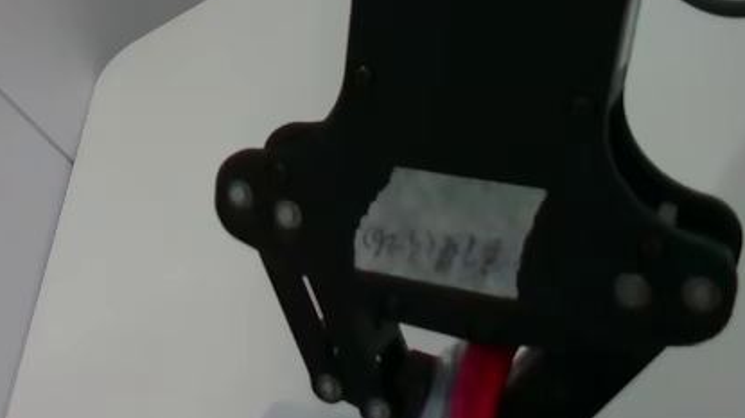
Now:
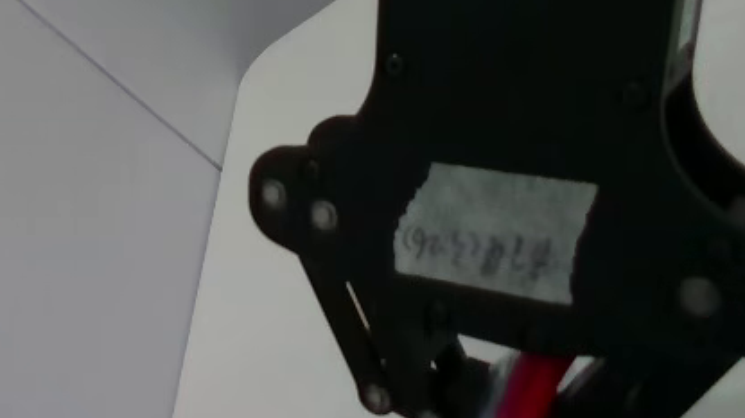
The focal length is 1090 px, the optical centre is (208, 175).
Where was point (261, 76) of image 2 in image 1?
[119, 76]
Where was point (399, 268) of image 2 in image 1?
[358, 264]
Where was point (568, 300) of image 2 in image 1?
[514, 294]
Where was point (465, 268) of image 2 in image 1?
[420, 265]
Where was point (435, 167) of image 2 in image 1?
[397, 171]
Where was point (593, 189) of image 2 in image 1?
[541, 193]
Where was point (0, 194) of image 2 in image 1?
out of view
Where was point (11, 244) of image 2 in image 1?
out of view
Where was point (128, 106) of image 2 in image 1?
out of view
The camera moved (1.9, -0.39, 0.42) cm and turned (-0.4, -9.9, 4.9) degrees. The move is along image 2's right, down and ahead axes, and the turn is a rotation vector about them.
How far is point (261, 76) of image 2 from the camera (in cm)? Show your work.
Same point in image 1: (119, 76)
Lens distortion: small
Corrected for the turn = (119, 76) rotated by (0.4, 9.9, -4.9) degrees = (299, 68)
Parallax in x = 299 - 261 = 38 px
Pixels from centre = 299 - 208 = 91 px
Depth = (focal length · move right - pixels from centre · move ahead) / parallax = (1090 · 1.9 - 91 · 0.42) / 38 = (2071 - 38.22) / 38 = 2032.78 / 38 = 53.5 cm
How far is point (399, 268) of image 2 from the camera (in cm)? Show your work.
Same point in image 1: (358, 264)
Lens distortion: small
Corrected for the turn = (358, 264) rotated by (0.4, 9.9, -4.9) degrees = (563, 238)
Parallax in x = 563 - 399 = 164 px
Pixels from centre = 563 - 208 = 355 px
Depth = (focal length · move right - pixels from centre · move ahead) / parallax = (1090 · 1.9 - 355 · 0.42) / 164 = (2071 - 149.1) / 164 = 1921.9 / 164 = 11.7 cm
